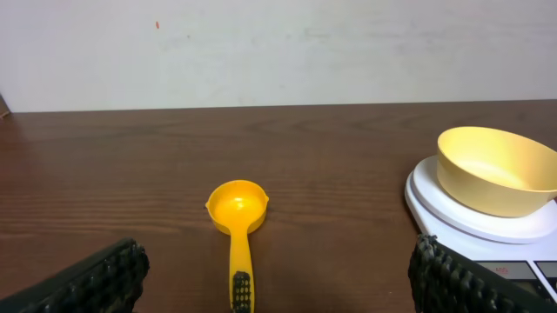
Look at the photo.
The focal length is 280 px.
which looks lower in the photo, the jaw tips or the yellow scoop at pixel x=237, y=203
the jaw tips
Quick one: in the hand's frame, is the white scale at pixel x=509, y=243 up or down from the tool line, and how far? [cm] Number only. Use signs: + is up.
-12.0
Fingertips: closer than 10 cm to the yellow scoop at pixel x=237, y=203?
nope
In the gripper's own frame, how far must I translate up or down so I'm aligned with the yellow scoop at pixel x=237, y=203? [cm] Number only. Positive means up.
-12.2
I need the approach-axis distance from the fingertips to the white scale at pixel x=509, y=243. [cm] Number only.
13.2
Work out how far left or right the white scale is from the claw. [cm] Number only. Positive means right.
21.7
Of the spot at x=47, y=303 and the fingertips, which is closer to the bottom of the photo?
the spot at x=47, y=303
